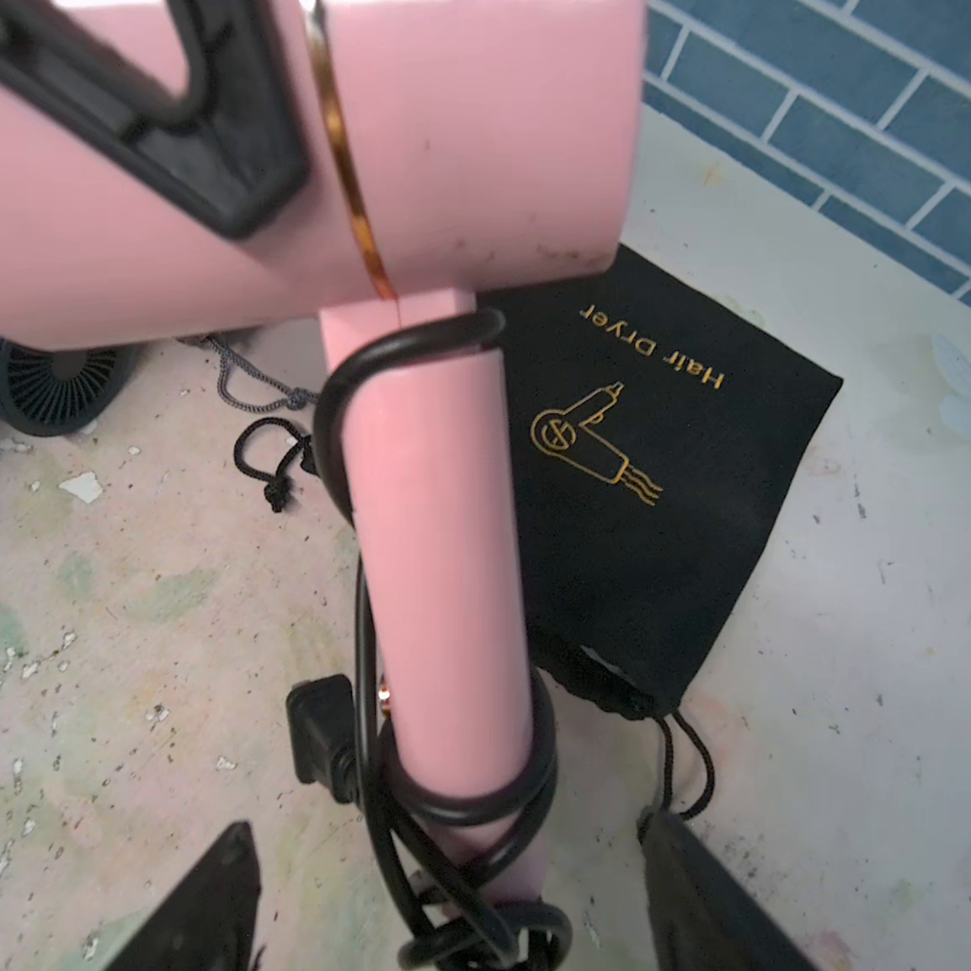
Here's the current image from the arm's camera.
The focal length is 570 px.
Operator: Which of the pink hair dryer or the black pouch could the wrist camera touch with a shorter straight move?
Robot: The pink hair dryer
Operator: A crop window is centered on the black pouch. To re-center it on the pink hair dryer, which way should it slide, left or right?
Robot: Left
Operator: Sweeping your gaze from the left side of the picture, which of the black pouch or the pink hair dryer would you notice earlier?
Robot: The pink hair dryer
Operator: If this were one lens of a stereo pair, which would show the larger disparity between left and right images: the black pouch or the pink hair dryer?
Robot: The pink hair dryer
